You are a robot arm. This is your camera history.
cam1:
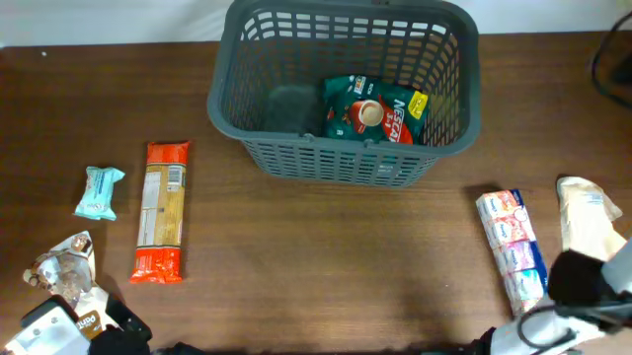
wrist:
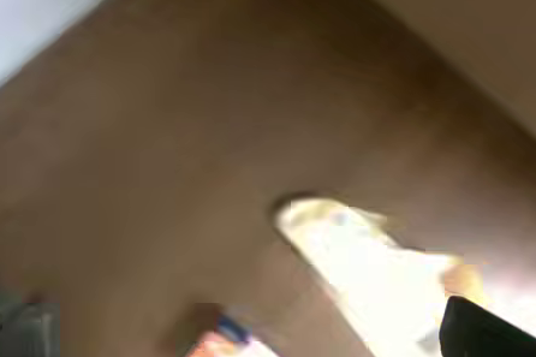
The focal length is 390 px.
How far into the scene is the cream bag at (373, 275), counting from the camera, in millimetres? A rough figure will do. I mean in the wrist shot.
The camera is separated from the cream bag at (373, 275) by 460 millimeters.
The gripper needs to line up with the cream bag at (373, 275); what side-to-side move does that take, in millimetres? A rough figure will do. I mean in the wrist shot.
To line the gripper up with the cream bag at (373, 275), it needs to move 145 millimeters right.
